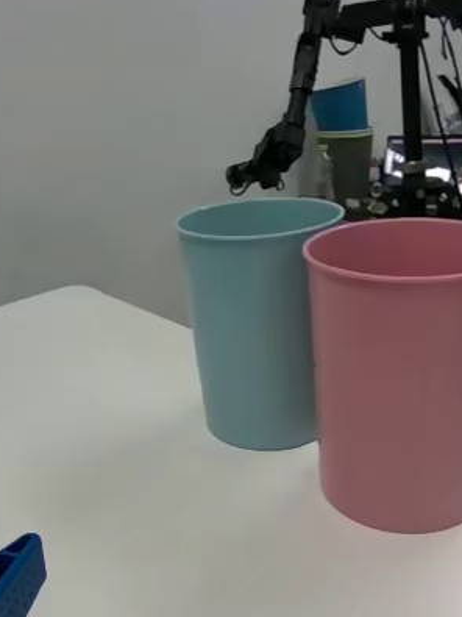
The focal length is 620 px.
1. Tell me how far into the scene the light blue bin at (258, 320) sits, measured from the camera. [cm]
About 55.8 centimeters.
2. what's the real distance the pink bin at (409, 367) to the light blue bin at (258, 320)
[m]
Looks like 0.173 meters.
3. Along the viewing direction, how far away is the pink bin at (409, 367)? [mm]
420 millimeters.
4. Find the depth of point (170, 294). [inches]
Roughly 79.4 inches.
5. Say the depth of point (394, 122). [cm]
Estimated at 255.8 centimeters.
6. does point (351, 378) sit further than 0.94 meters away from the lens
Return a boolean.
false
